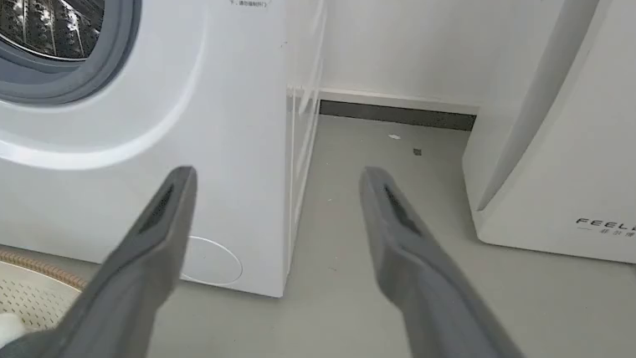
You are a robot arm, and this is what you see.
**distance camera the spot at (560, 340)
I need it in millimetres. No need to be exact. Format: JSON**
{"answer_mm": 627}

**depth of the spot at (136, 0)
I need it in millimetres. No need to be exact. Format: JSON**
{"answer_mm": 343}

**Next, the distance between the spot at (560, 340) and the spot at (100, 213). I need it in millimetres. No need to be exact. Format: JSON**
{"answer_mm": 665}

